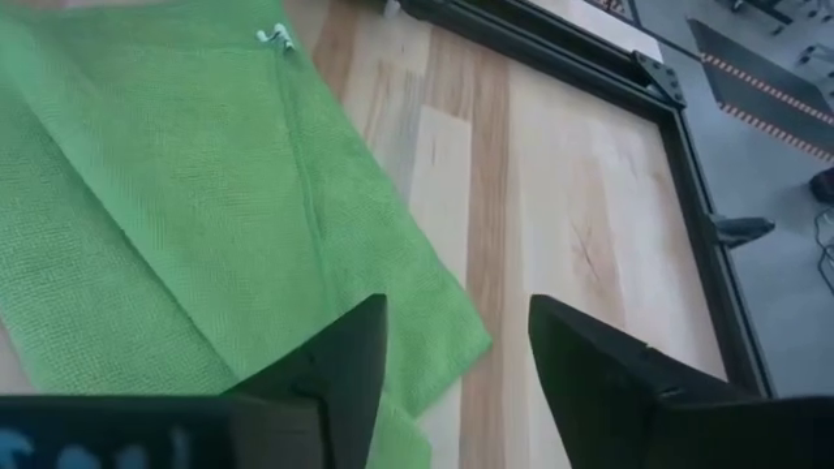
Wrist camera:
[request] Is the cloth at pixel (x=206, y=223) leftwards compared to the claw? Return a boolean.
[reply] true
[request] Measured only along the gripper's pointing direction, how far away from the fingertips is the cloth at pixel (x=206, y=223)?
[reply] 4.4 inches
